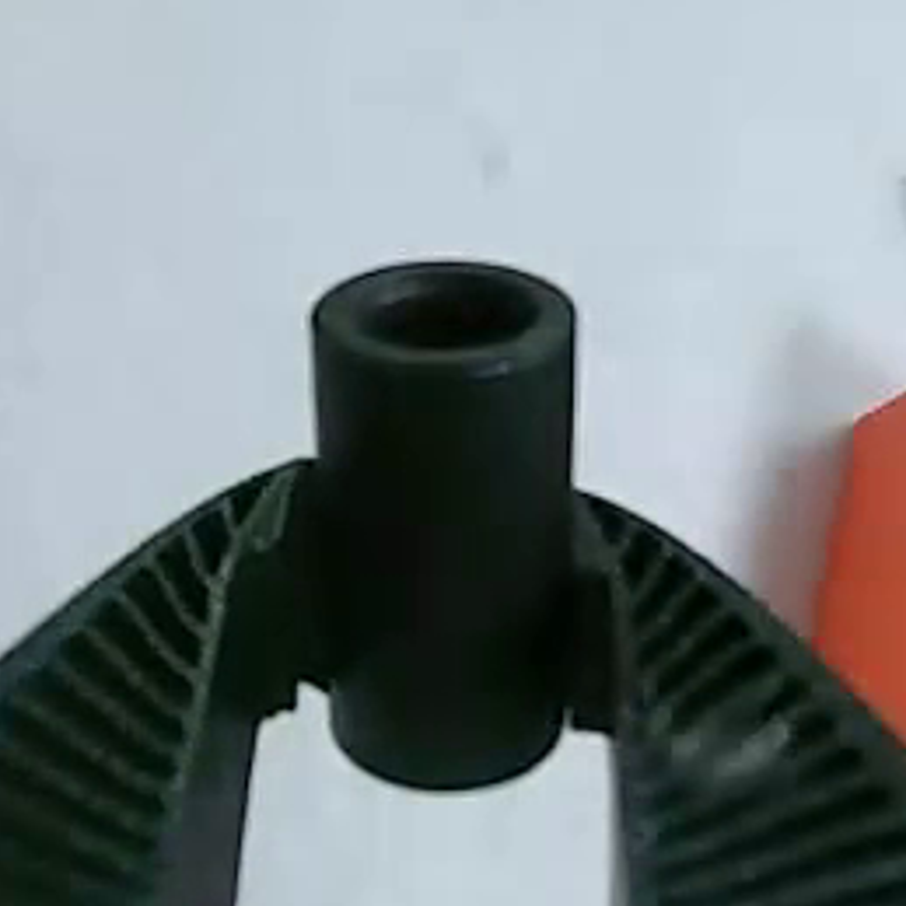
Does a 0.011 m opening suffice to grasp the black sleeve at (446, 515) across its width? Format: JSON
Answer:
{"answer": false}
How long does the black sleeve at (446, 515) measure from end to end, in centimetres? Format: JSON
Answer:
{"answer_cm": 4.4}
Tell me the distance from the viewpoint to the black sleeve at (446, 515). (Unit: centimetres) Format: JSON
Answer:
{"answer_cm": 12.2}
